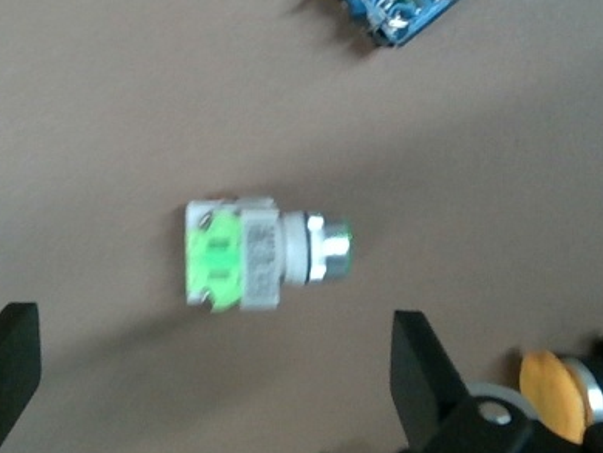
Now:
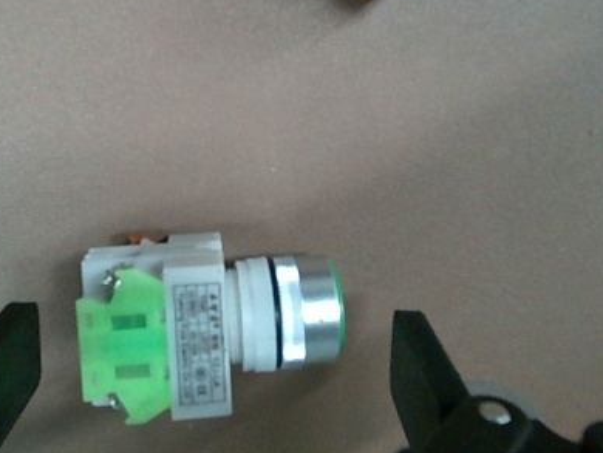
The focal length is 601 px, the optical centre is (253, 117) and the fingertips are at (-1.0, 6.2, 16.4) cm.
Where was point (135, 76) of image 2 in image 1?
[220, 93]
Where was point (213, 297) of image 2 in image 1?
[271, 228]
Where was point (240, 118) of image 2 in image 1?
[286, 122]
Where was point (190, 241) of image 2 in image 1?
[254, 199]
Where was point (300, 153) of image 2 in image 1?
[325, 146]
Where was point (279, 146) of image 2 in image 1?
[311, 141]
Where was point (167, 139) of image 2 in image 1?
[239, 134]
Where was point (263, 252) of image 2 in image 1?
[301, 208]
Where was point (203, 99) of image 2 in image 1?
[263, 109]
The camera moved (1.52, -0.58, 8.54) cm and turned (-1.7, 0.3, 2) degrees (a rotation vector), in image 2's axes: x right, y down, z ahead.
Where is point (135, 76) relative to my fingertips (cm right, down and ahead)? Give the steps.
Same point in image 1: (220, 93)
Lens distortion: small
With the camera's turn undone = (220, 93) rotated by (1.7, -0.3, -2) degrees = (216, 76)
Parallax in x = 216 - 135 = 81 px
Pixels from centre = 216 - 253 = -37 px
Depth = (focal length * move right - pixels from centre * move ahead) / parallax = (601 * 1.52 - (-37) * 8.54) / 81 = (913.52 - (-315.98)) / 81 = 1229.5 / 81 = 15.2 cm
Right of the camera = (x - centre x) * depth / focal length = (135 - 253) * 15.2 / 601 = -3.0 cm
Down from the camera = (y - centre y) * depth / focal length = (76 - 117) * 15.2 / 601 = -1.0 cm
Offset = (right, down, depth) - fingertips = (-3.0, -1.0, 15.2) - (-1.0, 6.2, 16.4) = (-2.0, -7.2, -1.2) cm
Would closing now pinch that exact spot? no
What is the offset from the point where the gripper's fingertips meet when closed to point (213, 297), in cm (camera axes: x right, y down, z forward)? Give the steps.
Same point in image 1: (271, 228)
Lens distortion: small
With the camera's turn undone = (271, 228) rotated by (1.7, -0.3, -2) degrees = (271, 209)
Parallax in y = 209 - 297 = -88 px
Pixels from centre = 209 - 117 = 92 px
Depth = (focal length * move down - pixels from centre * move ahead) / parallax = (601 * (-0.58) - 92 * 8.54) / (-88) = (-348.58 - 785.68) / (-88) = -1134.26 / (-88) = 12.9 cm
Right of the camera = (x - centre x) * depth / focal length = (213 - 253) * 12.9 / 601 = -0.9 cm
Down from the camera = (y - centre y) * depth / focal length = (297 - 117) * 12.9 / 601 = 3.9 cm
Offset = (right, down, depth) - fingertips = (-0.9, 3.9, 12.9) - (-1.0, 6.2, 16.4) = (0.1, -2.3, -3.5) cm
Would closing now pinch that exact spot? no
